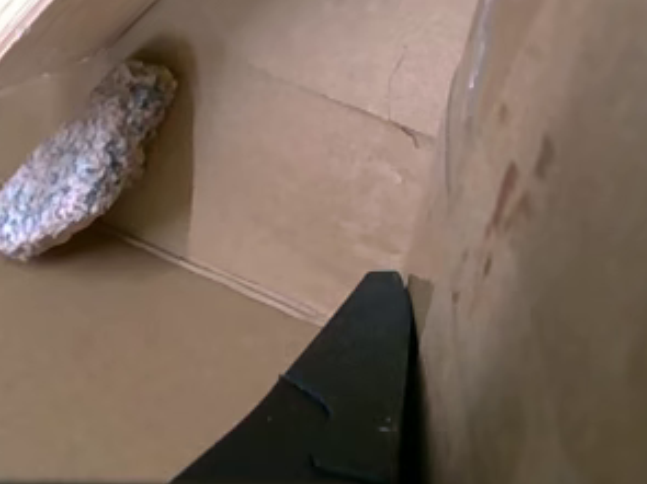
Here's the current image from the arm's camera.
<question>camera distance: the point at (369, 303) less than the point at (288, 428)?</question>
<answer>No.</answer>
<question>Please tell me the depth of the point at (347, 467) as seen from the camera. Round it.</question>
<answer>The point at (347, 467) has a depth from the camera of 6 centimetres.</answer>
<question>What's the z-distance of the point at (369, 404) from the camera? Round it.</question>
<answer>In camera coordinates, the point at (369, 404) has a depth of 7 centimetres.</answer>
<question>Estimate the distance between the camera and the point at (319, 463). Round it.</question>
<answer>The point at (319, 463) is at a depth of 6 centimetres.</answer>
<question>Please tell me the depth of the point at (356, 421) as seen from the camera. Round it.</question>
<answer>Seen from the camera, the point at (356, 421) lies at a depth of 7 centimetres.</answer>
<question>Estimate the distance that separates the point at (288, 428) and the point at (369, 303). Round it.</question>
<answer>Straight-line distance, the point at (288, 428) to the point at (369, 303): 3 centimetres.</answer>
